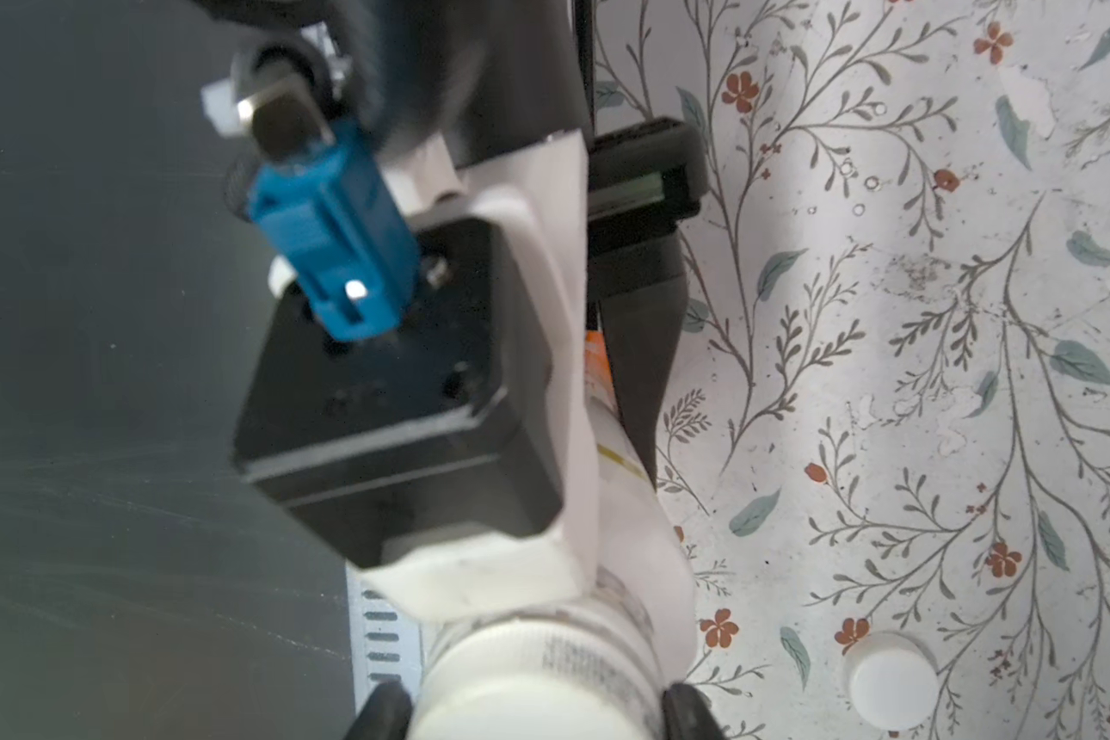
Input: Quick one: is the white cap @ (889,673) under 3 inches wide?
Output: yes
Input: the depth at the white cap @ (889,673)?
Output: around 269 millimetres
